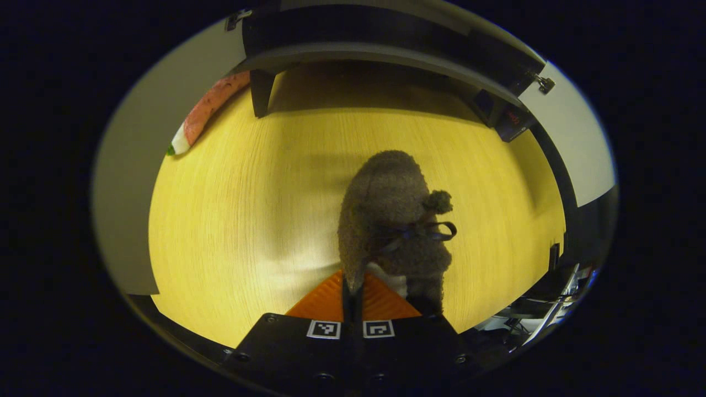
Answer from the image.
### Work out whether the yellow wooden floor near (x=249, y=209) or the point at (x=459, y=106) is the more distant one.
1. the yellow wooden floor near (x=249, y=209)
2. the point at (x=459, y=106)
2.

